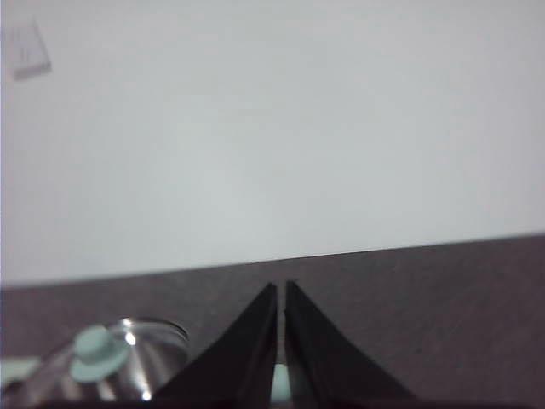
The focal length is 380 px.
Query: Left or right: where is the lid @ (102, 362) relative to the jaws?
Result: left
Query: What is the projected distance from the fingertips to the lid @ (102, 362) along the approach direction, in mm? Roughly is fine. Leave out the unit.
Result: 154
Query: What vertical jog, in the gripper frame, puts the fingertips in line with the lid @ (102, 362), in mm? Roughly is fine. Leave out the unit. Use signs: + is down.
Result: 174
